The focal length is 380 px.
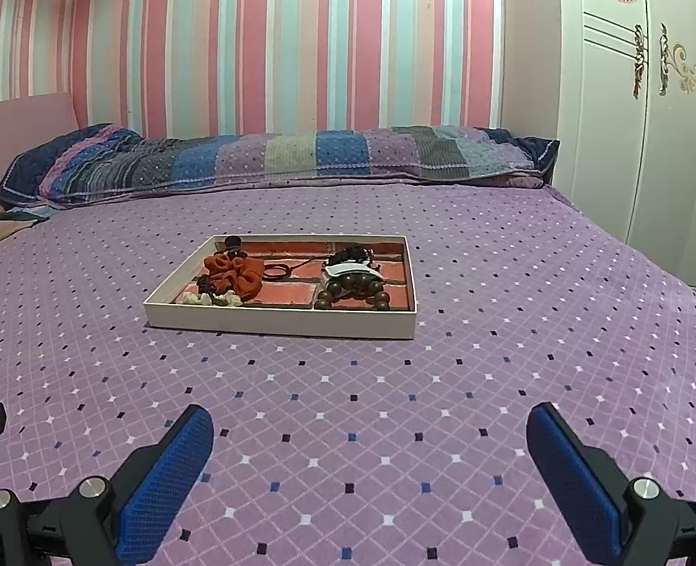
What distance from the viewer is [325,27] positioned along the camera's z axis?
1.478 m

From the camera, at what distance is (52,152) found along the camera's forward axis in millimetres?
1261

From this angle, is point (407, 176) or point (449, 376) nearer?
point (449, 376)

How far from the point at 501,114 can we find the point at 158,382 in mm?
1811

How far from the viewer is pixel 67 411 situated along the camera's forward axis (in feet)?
0.928

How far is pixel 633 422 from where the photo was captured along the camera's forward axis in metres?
0.257

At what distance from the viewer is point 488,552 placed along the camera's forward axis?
18.0 centimetres

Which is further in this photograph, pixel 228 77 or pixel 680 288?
pixel 228 77

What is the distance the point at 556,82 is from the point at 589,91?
127 mm

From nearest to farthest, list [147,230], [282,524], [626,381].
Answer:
[282,524]
[626,381]
[147,230]

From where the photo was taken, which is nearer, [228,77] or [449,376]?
[449,376]

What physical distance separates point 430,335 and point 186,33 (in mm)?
1899

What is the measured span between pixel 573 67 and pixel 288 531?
1428mm

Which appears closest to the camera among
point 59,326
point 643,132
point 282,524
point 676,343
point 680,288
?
point 282,524

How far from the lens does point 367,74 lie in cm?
157.3

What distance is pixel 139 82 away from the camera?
61.88 inches

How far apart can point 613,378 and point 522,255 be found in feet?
1.087

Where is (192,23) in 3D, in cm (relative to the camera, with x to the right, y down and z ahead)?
(-77.6, -127.9, 145.0)

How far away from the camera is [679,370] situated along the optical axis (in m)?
0.310

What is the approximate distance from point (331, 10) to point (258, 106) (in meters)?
0.579

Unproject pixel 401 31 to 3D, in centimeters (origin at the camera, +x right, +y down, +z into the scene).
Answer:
(23.1, -116.3, 147.5)

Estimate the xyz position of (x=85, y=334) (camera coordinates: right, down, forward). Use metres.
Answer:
(-0.346, 0.063, 0.415)

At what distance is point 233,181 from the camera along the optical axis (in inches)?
44.80
